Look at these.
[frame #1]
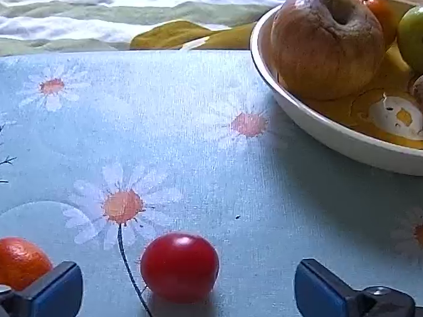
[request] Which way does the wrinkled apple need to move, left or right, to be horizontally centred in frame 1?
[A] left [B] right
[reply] A
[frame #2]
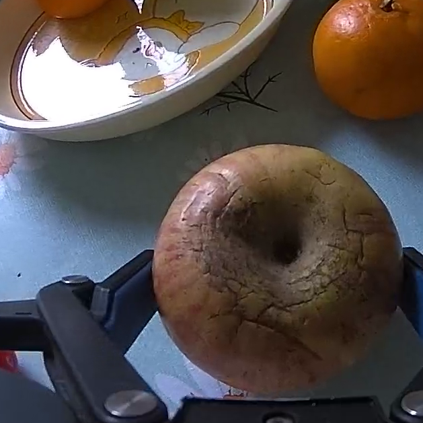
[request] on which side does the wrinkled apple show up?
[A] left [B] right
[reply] B
